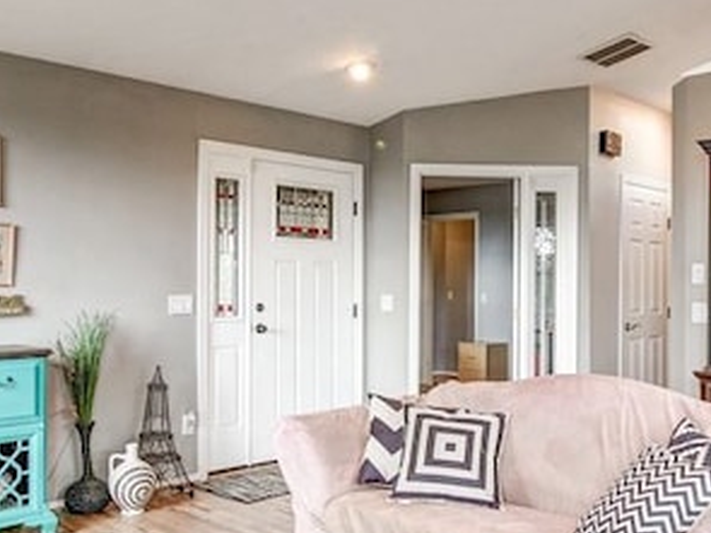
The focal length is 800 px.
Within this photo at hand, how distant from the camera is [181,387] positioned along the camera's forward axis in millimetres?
5063

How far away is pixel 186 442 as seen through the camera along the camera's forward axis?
5098 millimetres

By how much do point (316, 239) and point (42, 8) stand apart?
2563 mm

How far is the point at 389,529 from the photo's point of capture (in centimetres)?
269

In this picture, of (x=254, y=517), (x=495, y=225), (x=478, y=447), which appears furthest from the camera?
(x=495, y=225)

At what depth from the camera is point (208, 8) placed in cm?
396

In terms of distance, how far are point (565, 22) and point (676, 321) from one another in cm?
179

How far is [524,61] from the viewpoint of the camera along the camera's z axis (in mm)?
4999

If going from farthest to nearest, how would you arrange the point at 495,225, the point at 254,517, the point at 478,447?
the point at 495,225 → the point at 254,517 → the point at 478,447

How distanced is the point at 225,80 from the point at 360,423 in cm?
263

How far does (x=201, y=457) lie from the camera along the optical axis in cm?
517

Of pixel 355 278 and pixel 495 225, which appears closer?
pixel 355 278

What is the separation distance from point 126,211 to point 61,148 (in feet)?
1.67

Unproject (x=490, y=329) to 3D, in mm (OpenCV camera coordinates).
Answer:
(1468, 680, 8660)

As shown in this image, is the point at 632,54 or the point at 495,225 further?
the point at 495,225

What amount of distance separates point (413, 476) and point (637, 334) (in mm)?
3606

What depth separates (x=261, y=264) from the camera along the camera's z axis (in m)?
5.51

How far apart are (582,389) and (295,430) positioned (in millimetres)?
1096

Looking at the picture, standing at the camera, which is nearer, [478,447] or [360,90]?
[478,447]

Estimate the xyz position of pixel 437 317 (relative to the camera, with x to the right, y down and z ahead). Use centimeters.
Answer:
(97, 60, 946)

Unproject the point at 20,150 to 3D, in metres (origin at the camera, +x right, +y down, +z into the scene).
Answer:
(-1.80, -0.62, 4.39)

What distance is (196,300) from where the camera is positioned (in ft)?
16.8

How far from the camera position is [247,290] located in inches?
214
